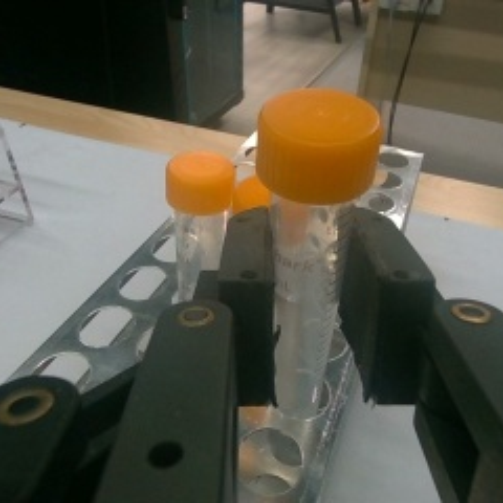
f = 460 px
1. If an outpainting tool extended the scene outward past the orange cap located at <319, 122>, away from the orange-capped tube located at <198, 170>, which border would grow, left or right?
right
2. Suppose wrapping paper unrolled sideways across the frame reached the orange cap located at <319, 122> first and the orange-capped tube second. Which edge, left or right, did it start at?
right
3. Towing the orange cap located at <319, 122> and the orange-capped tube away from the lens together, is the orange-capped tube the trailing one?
no
